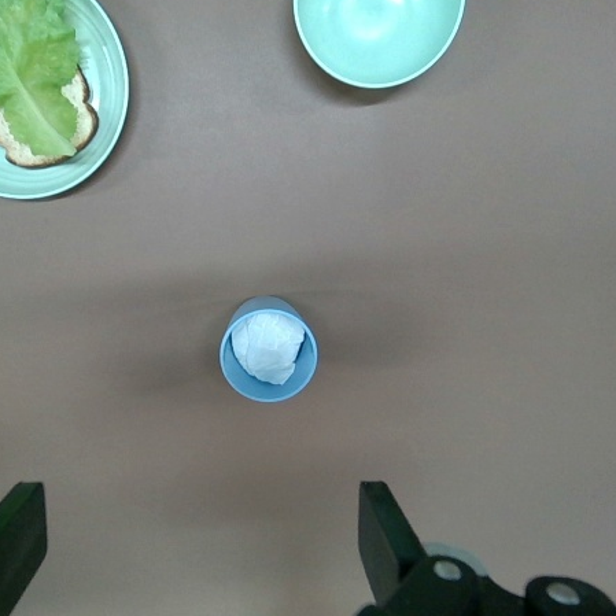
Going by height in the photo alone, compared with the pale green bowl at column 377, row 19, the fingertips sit lower.
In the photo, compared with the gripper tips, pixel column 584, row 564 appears lower.
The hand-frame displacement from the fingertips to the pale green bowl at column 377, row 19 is 13.1cm to the right, 27.1cm up and 31.6cm forward.
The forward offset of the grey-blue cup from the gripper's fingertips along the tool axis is 28.6cm.
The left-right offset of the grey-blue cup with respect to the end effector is 2.3cm to the right.
